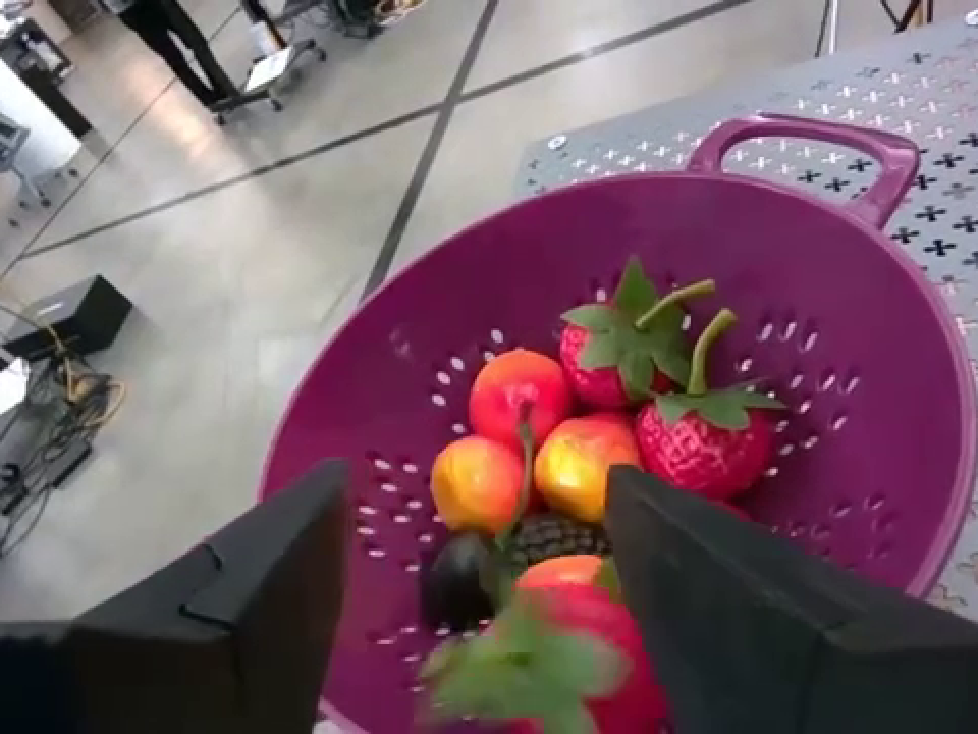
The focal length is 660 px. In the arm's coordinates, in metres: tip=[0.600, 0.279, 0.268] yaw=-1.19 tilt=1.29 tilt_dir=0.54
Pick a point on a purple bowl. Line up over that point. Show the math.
Purple bowl: at (862, 349)
Going straight down, the gripper lands at: (563, 597)
Offset right in the image ≈ 0.072 m
Offset up in the image ≈ 0.036 m
Image right, in the arm's axes = (cos(yaw), sin(yaw)) = (cos(-1.19), sin(-1.19)) = (0.372, -0.928)
Image up, in the arm's axes = (-sin(yaw), cos(yaw)) = (0.928, 0.372)
Move = offset right × image right + offset up × image up = 0.072 × (0.372, -0.928) + 0.036 × (0.928, 0.372) = (0.060, -0.053) m
New position = tip + move = (0.600, 0.279) + (0.060, -0.053) = (0.660, 0.226) m
Distance to move = √(0.060² + (-0.053)²) = 0.080 m
Lined up to begin with (within 0.02 m)? 0.080 ≥ 0.02, so no
